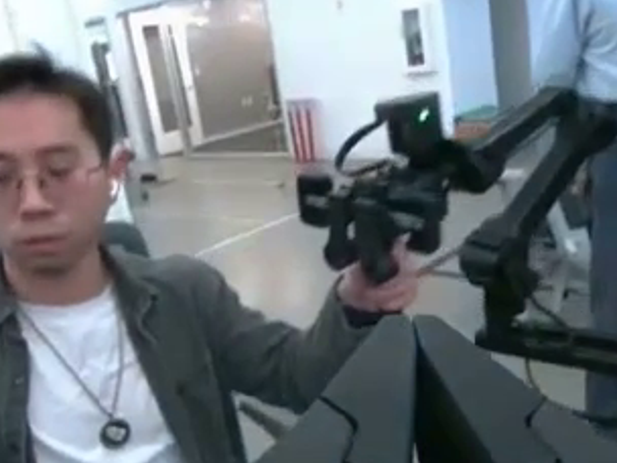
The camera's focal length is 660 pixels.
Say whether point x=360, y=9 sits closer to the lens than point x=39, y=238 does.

no

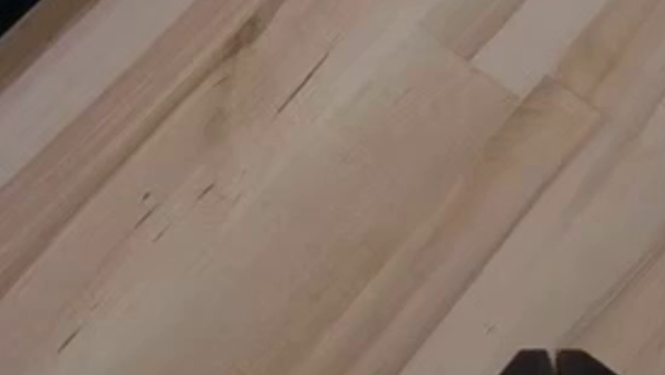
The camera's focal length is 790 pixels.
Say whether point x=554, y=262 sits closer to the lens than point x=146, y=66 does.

yes

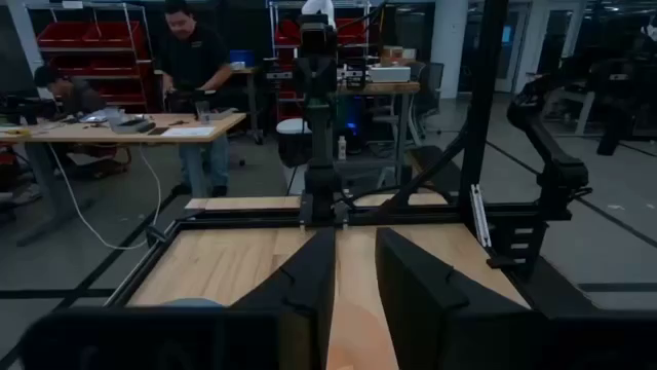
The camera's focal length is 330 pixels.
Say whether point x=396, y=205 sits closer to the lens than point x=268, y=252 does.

no

